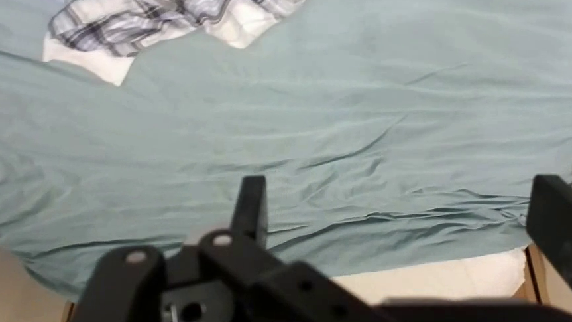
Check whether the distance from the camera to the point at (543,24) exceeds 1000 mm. no
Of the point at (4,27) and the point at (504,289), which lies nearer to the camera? Should be the point at (4,27).
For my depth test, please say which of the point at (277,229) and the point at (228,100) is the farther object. I'd go with the point at (277,229).
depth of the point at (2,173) Roughly 1033 mm from the viewpoint.
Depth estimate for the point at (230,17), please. The camera is 577 mm from the point at (230,17).
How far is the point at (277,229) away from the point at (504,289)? Looks like 589 mm.
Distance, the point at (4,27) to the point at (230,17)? Straight line: 321 mm.
